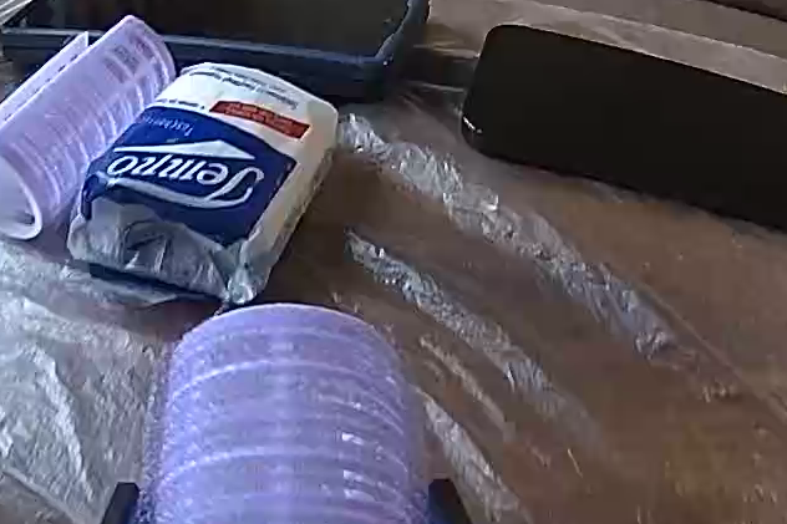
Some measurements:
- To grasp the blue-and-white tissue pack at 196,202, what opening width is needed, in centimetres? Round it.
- 5 cm
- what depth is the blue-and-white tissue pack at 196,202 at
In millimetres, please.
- 183 mm
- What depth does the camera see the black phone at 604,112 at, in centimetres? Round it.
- 22 cm
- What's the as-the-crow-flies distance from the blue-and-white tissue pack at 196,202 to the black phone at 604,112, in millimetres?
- 134 mm
